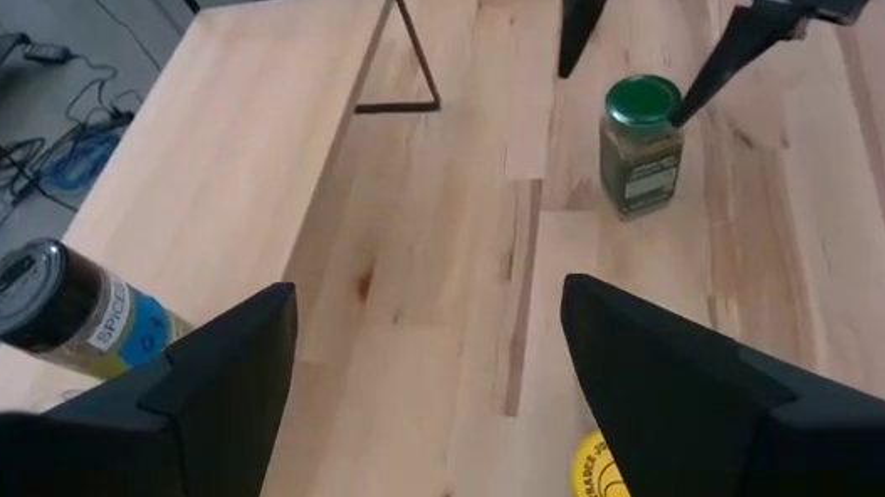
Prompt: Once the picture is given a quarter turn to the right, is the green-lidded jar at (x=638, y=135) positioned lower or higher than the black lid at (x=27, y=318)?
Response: lower

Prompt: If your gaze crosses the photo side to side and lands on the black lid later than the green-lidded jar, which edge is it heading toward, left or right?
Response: left

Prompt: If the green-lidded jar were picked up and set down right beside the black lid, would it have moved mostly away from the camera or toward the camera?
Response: toward the camera

